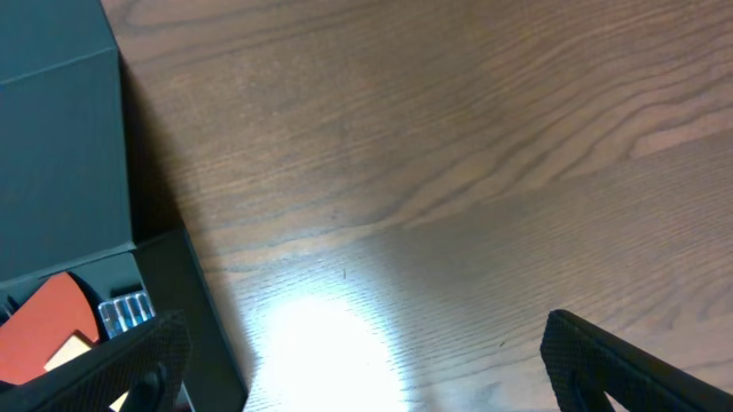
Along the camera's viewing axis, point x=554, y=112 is 33.8cm out.
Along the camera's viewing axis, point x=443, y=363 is 37.0cm out.
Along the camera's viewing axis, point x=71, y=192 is 27.9cm out.
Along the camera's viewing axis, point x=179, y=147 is 33.3cm out.
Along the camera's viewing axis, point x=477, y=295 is 36.1cm out.
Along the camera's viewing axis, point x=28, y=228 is 27.4cm out.
